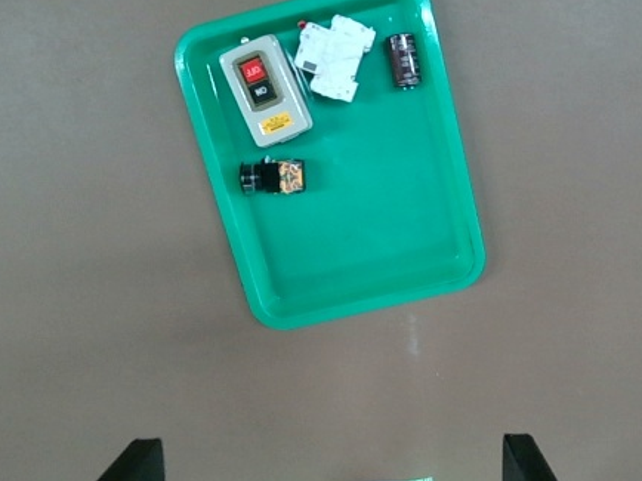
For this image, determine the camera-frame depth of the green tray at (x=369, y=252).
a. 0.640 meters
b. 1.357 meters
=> a. 0.640 meters
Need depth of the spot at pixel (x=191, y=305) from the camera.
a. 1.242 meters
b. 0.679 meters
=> b. 0.679 meters
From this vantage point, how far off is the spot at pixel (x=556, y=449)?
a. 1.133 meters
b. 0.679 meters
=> b. 0.679 meters
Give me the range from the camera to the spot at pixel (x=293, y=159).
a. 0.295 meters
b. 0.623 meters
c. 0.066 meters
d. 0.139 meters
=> b. 0.623 meters
